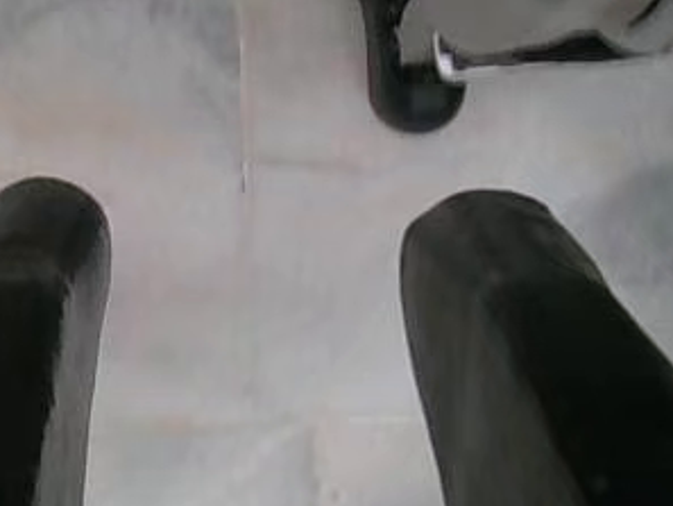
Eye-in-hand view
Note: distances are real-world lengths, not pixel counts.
The direct distance between pixel (612, 318) and pixel (397, 194) works out to 51.7cm.
From where the picture was taken, pixel (563, 39) is about 29.3cm away.
From the viewpoint of this photo, pixel (397, 194) is 59.6cm away.
The distance between the lens and pixel (171, 293) is 60.0cm.
Of pixel (320, 491) and pixel (384, 121), the more distant from the viewpoint is pixel (320, 491).
The distance from the camera to pixel (612, 318) is 8.1cm.
Along the camera's viewing axis, pixel (336, 420) is 63.7cm out.
